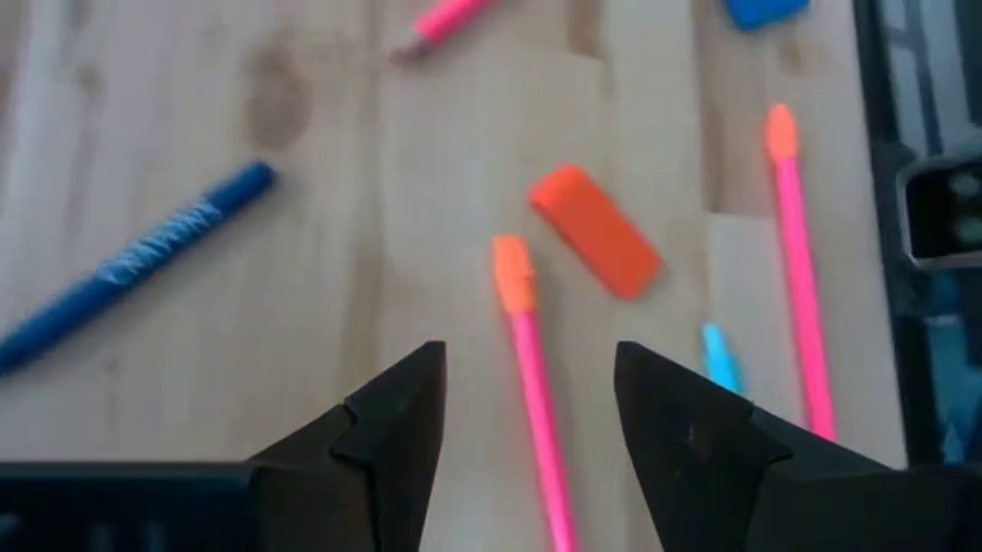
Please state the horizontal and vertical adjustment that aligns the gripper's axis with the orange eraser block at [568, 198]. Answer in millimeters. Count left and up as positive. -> -15, 24
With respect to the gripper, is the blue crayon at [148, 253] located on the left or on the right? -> left
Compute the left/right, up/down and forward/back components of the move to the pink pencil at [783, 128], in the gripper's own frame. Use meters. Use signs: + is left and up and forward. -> -0.113, 0.045, 0.124
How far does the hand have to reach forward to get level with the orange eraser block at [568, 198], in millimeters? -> 73
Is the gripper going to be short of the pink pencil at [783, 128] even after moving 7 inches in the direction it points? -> nope
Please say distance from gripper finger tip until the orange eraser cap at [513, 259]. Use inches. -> 2.3
